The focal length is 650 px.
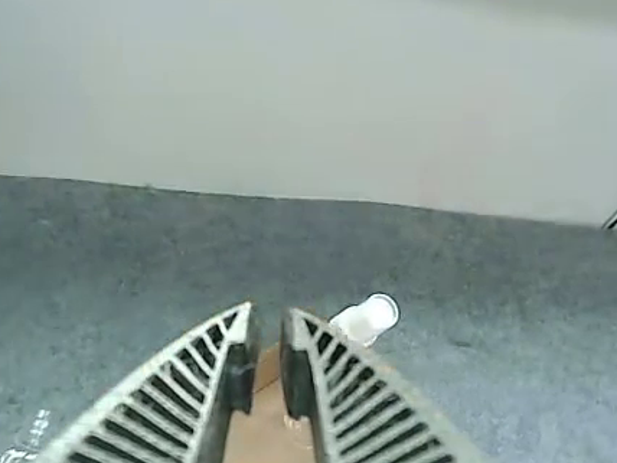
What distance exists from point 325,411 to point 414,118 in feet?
1.386

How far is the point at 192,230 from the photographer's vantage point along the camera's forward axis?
0.517 m

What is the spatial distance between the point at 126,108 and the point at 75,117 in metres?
0.039

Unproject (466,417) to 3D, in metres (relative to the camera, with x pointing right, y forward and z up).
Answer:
(0.109, 0.455, -0.128)

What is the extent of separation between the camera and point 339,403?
9.6 cm

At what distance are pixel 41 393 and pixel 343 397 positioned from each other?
0.368 metres

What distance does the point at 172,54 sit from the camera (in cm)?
43.9

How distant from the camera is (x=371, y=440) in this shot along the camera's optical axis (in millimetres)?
87

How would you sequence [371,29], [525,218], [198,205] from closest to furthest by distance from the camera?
[371,29]
[198,205]
[525,218]

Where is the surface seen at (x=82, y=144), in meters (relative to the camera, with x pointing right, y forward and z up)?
(-0.173, 0.500, 0.066)

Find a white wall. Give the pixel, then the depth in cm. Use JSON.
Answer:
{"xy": [273, 88], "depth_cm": 46.5}

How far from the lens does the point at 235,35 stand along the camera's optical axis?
429 mm

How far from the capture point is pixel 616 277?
568 millimetres

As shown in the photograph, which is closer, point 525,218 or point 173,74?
point 173,74

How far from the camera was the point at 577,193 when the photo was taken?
57.2 cm

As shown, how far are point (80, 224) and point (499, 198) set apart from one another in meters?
0.352

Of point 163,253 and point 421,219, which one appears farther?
point 421,219

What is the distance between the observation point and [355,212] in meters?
0.561
